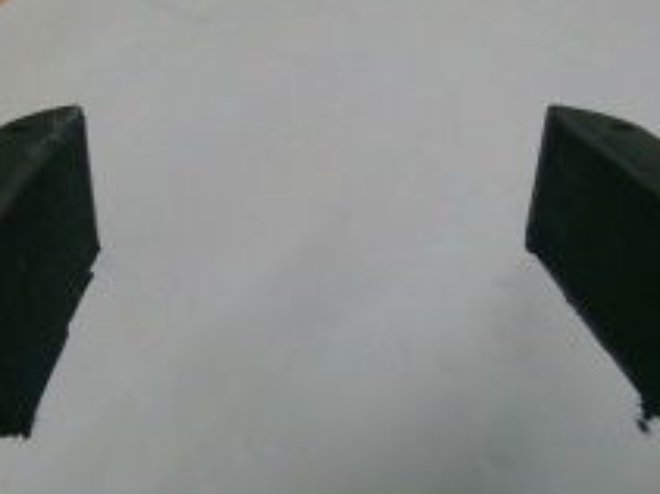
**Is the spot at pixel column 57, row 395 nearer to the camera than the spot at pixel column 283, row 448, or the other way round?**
The spot at pixel column 283, row 448, by the look of it.

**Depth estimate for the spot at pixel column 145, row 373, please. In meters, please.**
0.173 m from the camera.

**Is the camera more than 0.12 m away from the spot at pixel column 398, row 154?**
Yes.

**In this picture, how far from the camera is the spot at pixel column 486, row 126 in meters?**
0.191 m, roughly.

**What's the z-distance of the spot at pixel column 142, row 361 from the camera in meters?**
It's roughly 0.176 m from the lens.

